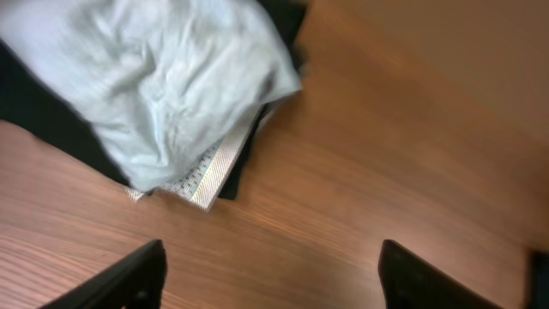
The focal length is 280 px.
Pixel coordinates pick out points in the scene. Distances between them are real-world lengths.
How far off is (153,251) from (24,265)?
1.119ft

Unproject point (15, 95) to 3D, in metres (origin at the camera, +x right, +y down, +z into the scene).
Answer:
(-0.219, -0.050, 0.232)

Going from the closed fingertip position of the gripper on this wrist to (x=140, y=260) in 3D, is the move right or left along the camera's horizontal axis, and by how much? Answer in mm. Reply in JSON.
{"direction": "left", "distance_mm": 37}

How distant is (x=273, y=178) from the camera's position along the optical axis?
407 millimetres

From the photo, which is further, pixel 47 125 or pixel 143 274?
pixel 47 125

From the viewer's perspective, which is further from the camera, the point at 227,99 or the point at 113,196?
the point at 113,196

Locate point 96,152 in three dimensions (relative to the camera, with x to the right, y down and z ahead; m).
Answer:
(-0.151, -0.003, 0.234)

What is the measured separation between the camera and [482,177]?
53.4 cm

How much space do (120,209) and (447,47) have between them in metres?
0.64

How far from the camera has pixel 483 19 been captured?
58.9 cm

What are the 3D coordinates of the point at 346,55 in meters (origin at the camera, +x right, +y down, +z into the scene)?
(0.121, -0.171, 0.473)

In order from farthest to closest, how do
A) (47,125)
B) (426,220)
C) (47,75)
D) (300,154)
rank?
(426,220)
(300,154)
(47,125)
(47,75)

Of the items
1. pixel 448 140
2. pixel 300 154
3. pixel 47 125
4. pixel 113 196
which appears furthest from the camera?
pixel 448 140

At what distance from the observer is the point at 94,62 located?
0.20m

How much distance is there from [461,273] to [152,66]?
57.8 cm

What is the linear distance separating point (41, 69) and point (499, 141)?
72.2cm

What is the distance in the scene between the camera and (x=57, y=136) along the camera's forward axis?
0.24 m

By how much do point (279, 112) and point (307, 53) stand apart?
0.374 feet

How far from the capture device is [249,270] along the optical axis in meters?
0.38

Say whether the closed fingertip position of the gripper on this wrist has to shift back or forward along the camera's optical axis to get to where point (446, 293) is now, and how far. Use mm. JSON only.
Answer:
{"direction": "back", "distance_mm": 35}

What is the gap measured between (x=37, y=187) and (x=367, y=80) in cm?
49.4

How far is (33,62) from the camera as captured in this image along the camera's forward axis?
19.4 cm

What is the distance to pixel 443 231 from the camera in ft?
1.60

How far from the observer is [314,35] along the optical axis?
0.46 m

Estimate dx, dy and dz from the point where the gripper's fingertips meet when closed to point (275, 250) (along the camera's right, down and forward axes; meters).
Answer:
(0.002, 0.100, 0.299)

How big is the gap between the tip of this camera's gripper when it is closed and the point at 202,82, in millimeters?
179

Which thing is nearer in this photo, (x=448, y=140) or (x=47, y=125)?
(x=47, y=125)
